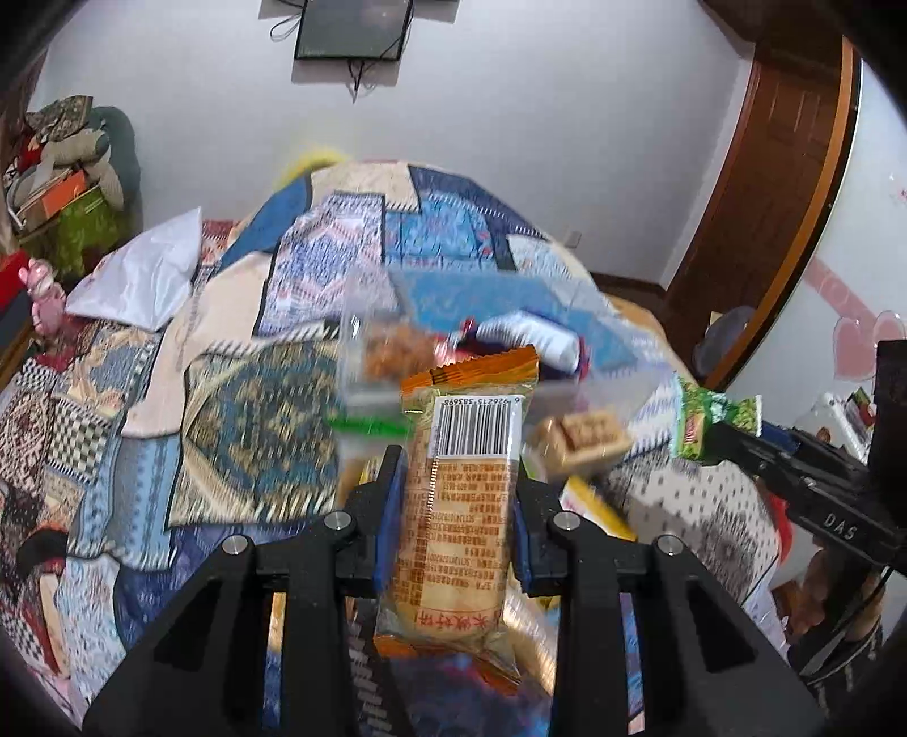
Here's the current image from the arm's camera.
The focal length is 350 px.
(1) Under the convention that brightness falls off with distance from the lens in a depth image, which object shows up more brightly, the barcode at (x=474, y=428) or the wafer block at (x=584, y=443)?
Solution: the barcode
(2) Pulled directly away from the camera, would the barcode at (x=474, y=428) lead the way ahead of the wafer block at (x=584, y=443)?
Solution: no
